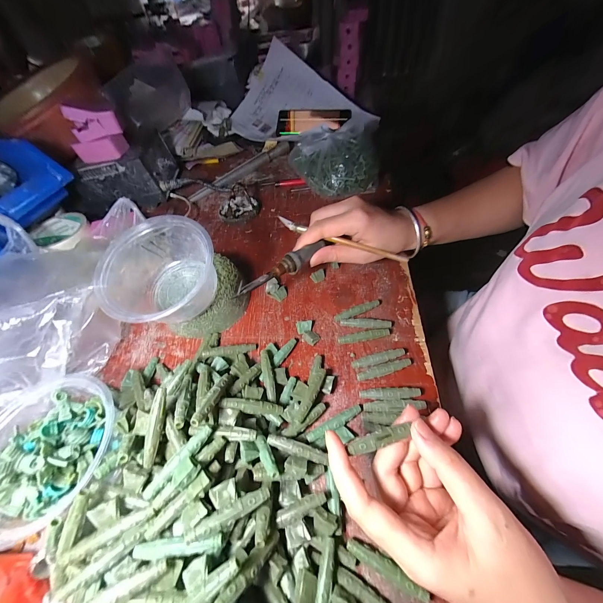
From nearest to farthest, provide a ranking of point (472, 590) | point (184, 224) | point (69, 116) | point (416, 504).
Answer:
point (472, 590) → point (416, 504) → point (184, 224) → point (69, 116)

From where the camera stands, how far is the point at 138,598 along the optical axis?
6.10 inches

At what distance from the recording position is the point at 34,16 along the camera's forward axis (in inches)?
35.53

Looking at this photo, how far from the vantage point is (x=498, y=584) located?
13.8 centimetres

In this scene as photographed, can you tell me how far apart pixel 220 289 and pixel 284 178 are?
0.324 metres

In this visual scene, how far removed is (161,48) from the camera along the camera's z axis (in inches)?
19.58

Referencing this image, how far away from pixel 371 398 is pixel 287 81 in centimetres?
68.1

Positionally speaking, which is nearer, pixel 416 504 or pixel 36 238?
pixel 416 504

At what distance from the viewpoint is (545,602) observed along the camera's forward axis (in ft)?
0.440

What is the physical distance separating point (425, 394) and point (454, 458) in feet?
0.299

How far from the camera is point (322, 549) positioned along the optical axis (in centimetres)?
19.0

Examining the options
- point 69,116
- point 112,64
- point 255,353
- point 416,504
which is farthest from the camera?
point 112,64

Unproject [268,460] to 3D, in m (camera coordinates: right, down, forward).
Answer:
(-0.026, 0.124, 0.204)

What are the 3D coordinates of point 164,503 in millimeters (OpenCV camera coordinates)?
(-94, 139, 180)

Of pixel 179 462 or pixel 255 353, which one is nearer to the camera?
pixel 179 462

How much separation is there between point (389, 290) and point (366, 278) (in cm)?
3.5

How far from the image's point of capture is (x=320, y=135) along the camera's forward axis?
0.477 m

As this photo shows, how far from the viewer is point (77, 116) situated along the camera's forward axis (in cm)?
38.2

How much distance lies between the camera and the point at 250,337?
31.2 centimetres

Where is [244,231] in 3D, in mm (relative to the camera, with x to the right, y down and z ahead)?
(-94, -115, 429)

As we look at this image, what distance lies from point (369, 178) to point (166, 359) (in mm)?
418

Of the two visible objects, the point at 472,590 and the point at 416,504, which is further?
the point at 416,504

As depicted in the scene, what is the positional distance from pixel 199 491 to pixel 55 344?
20.2 centimetres
